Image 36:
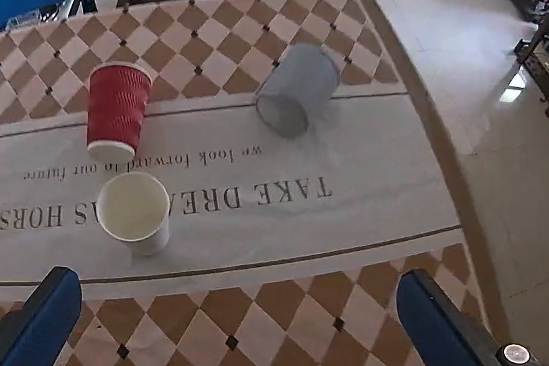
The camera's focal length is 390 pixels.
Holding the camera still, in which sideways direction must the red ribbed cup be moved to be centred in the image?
Right
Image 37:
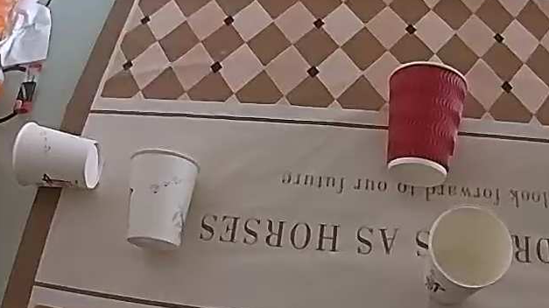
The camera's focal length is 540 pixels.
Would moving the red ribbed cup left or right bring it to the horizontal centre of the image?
Left
